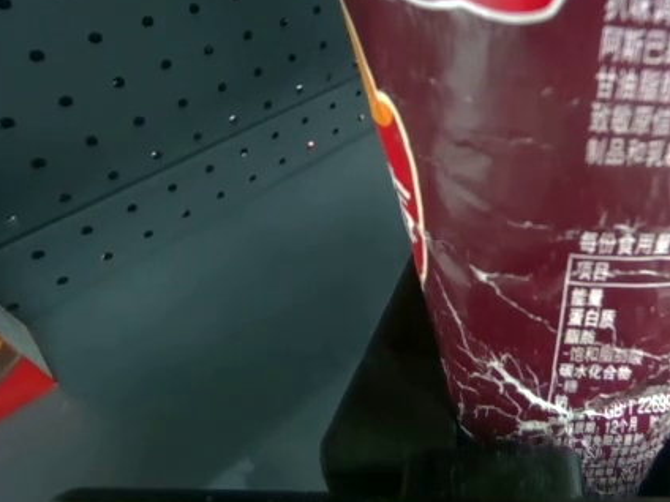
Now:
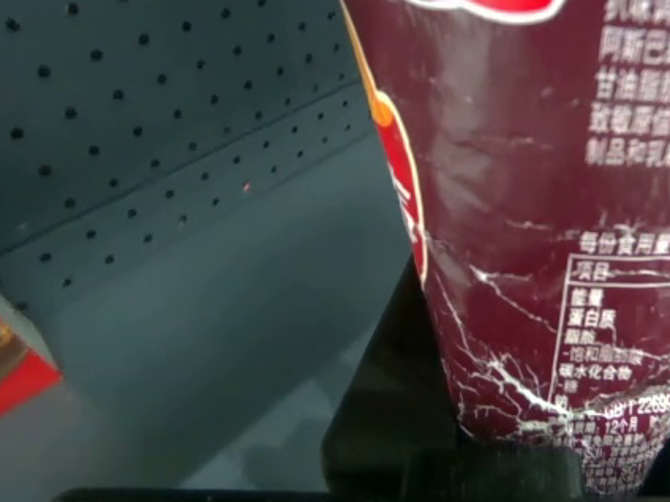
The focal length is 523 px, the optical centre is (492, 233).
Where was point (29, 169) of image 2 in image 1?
[21, 162]
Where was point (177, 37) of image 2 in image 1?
[184, 19]
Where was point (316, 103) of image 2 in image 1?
[329, 92]
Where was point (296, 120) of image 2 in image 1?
[307, 111]
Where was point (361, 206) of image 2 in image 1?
[371, 201]
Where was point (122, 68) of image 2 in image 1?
[123, 54]
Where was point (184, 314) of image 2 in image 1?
[186, 316]
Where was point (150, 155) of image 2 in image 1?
[152, 146]
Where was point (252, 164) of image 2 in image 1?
[259, 157]
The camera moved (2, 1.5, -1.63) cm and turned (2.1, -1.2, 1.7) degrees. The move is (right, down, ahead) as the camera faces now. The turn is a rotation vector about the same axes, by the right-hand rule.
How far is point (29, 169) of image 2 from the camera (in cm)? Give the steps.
Match in image 1: (21, 162)
Lens distortion: small
Corrected for the turn = (21, 162) rotated by (-2.1, 1.2, -1.7) degrees = (41, 196)
Disparity in y = 196 − 169 = 27 px
Pixels from centre = 196 − 233 = -37 px
Depth = (focal length × move down − pixels from centre × move ahead) / disparity = (523 × 1.5 − (-37) × (-1.63)) / 27 = (784.5 − 60.31) / 27 = 724.19 / 27 = 26.8 cm
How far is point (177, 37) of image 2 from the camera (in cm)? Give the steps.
Match in image 1: (184, 19)
Lens distortion: small
Corrected for the turn = (184, 19) rotated by (-2.1, 1.2, -1.7) degrees = (197, 52)
Disparity in x = 197 − 177 = 20 px
Pixels from centre = 197 − 492 = -295 px
Depth = (focal length × move right − pixels from centre × move ahead) / disparity = (523 × 2 − (-295) × (-1.63)) / 20 = (1046 − 480.85) / 20 = 565.15 / 20 = 28.3 cm
